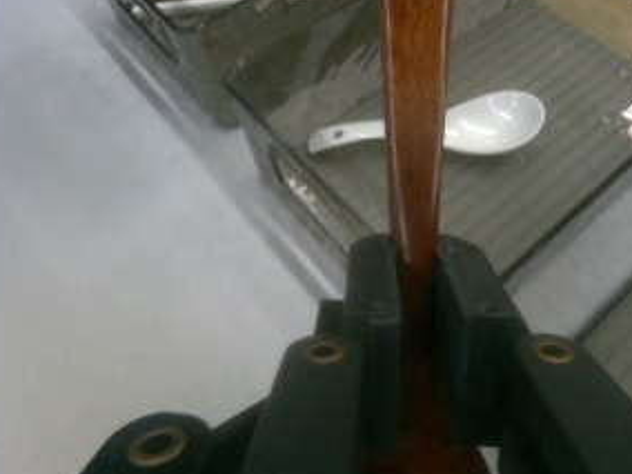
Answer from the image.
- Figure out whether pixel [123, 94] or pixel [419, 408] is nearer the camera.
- Pixel [419, 408]
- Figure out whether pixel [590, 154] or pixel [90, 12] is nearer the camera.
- Pixel [590, 154]
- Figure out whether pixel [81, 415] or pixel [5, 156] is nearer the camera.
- Pixel [81, 415]
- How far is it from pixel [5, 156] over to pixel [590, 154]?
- Around 35.4 centimeters
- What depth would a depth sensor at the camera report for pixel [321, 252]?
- Around 26.2 centimeters
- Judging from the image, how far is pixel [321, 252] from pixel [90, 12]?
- Around 26.3 centimeters
